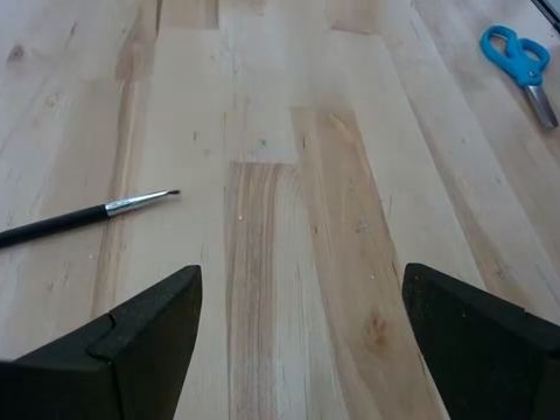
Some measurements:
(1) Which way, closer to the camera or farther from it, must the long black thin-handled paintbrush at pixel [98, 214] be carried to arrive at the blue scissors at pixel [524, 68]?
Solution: farther
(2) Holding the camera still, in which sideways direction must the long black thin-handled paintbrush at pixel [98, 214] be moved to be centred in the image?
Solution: right
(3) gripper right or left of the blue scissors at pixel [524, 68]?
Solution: left
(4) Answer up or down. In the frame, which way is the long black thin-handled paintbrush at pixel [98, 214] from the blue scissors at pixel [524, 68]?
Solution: down
